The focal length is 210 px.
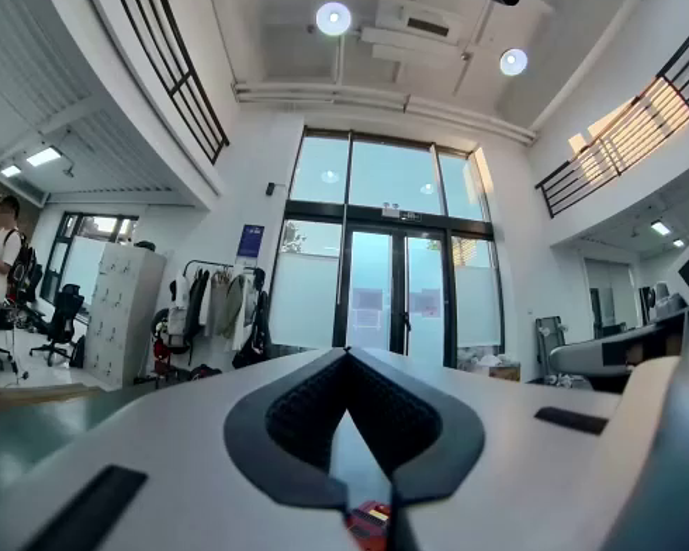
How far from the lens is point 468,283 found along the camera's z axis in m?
3.280

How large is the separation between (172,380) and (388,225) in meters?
3.726

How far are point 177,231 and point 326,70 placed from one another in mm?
3895

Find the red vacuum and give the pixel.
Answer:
(369, 530)

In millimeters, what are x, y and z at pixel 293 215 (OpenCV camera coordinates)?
(-799, -915, 3152)

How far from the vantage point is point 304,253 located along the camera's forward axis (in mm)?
3114

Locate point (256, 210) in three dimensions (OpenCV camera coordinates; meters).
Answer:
(-1.267, -0.917, 2.828)

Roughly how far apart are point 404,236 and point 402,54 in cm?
326.8

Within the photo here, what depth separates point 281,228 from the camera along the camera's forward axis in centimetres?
312.9

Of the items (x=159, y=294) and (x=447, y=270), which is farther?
(x=447, y=270)

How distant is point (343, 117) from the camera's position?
331.3 cm

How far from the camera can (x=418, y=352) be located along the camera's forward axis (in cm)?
299.7

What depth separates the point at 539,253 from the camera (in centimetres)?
313.6

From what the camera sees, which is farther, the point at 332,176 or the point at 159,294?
the point at 332,176

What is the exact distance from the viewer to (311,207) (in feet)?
10.394

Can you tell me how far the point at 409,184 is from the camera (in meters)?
3.523

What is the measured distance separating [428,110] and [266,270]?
13.133 feet
